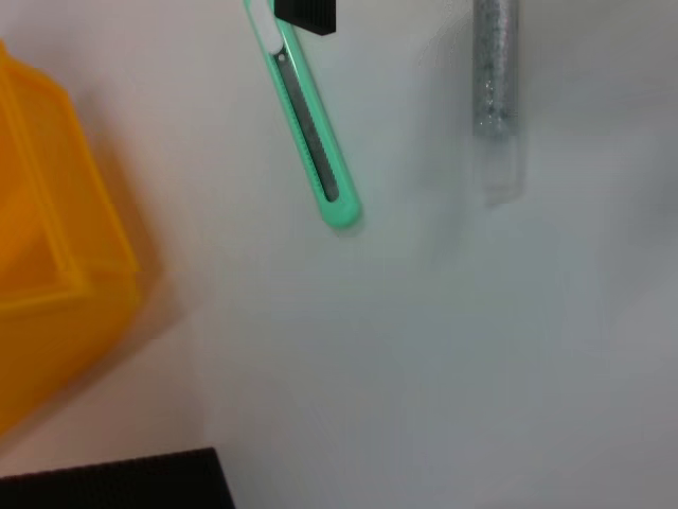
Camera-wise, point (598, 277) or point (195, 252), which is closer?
The nearer to the camera, of point (598, 277) and point (195, 252), is point (598, 277).

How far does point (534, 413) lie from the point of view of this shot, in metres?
Relative to the camera, point (534, 413) sits at a depth of 0.208 m.

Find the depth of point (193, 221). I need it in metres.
Measured from the camera, point (193, 221) is 0.292 m away.

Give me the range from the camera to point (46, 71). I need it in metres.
Point (46, 71) sits 0.362 m from the camera.

